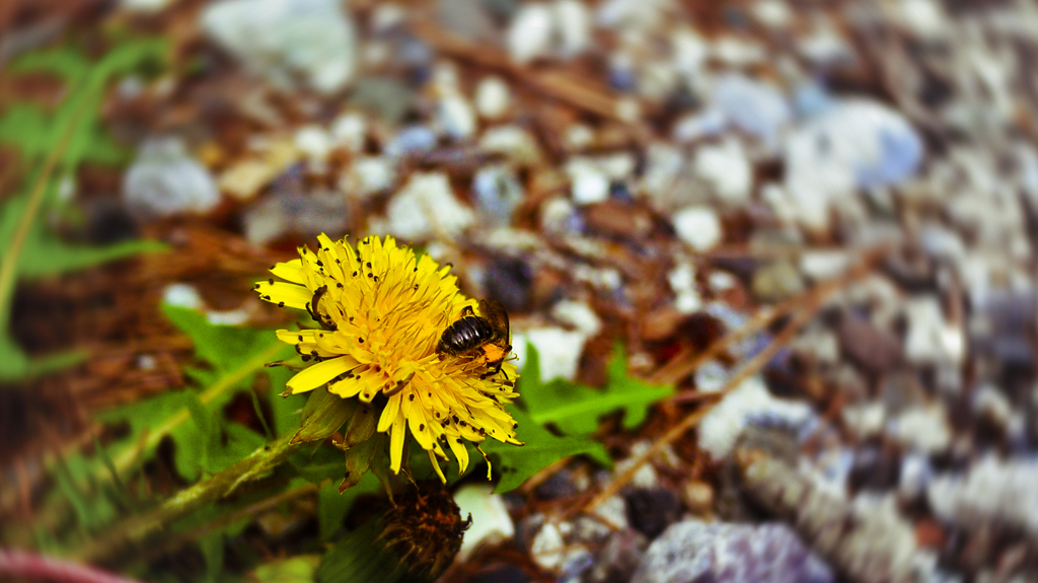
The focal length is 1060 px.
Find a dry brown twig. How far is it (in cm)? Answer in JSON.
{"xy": [748, 368], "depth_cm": 19.0}
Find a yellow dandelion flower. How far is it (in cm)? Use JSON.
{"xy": [392, 345], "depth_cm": 13.3}
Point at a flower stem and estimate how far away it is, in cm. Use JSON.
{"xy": [183, 504], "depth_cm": 14.7}
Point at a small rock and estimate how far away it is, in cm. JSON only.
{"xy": [848, 154], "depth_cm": 21.2}
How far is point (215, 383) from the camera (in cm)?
16.4
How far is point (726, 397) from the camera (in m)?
0.19
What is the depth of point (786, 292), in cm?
19.8
